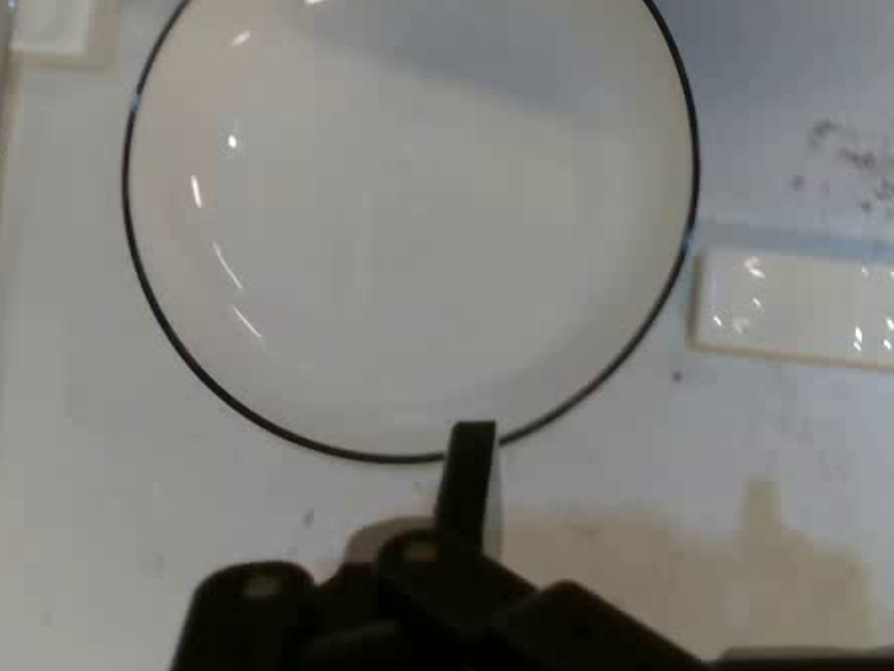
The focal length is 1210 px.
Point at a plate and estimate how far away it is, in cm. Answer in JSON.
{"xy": [407, 170], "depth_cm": 39.7}
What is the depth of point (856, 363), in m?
0.37
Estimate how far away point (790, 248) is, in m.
0.38
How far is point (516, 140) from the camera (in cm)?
39.3
